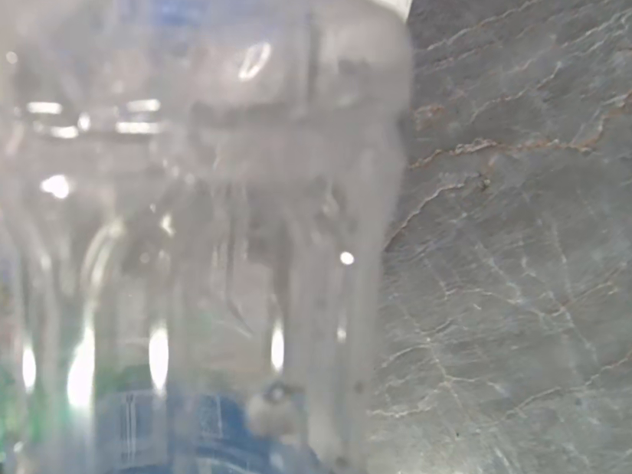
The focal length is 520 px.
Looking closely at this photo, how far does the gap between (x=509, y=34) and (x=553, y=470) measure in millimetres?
148

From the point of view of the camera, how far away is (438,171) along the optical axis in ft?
0.712

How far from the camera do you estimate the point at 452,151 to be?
0.713 feet

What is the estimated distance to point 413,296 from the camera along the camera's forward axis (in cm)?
21.7

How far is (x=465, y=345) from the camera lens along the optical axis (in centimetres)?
21.7

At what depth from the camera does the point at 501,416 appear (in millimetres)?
217

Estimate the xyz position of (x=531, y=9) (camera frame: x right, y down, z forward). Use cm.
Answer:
(7.7, -8.0, 21.8)

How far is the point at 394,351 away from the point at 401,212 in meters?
0.050

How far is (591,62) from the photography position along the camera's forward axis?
8.57 inches

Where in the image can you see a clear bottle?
(167,232)

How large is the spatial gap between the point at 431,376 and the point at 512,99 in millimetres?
102

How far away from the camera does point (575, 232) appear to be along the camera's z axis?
0.714 feet

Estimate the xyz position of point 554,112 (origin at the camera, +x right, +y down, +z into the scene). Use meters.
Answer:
(0.083, -0.043, 0.218)

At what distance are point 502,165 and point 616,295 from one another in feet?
0.181

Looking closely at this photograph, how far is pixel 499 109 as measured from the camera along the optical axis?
0.217 meters
